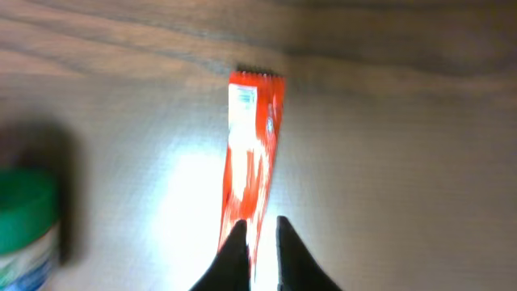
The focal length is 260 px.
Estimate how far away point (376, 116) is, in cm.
15.7
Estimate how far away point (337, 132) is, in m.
0.16
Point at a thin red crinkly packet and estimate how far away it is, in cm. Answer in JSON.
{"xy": [255, 89], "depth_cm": 14.6}
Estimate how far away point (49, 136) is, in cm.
16.8
